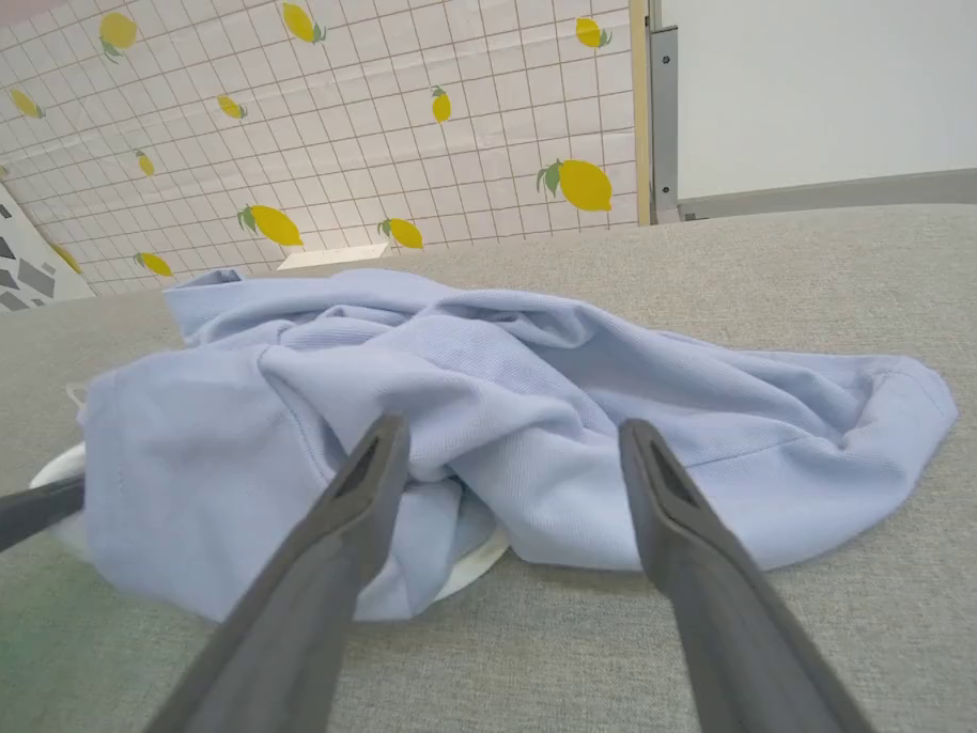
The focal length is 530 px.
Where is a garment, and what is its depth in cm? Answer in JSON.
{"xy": [226, 423], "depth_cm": 16.4}
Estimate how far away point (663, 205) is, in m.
1.018
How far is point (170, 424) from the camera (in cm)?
16.5
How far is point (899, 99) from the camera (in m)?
0.849
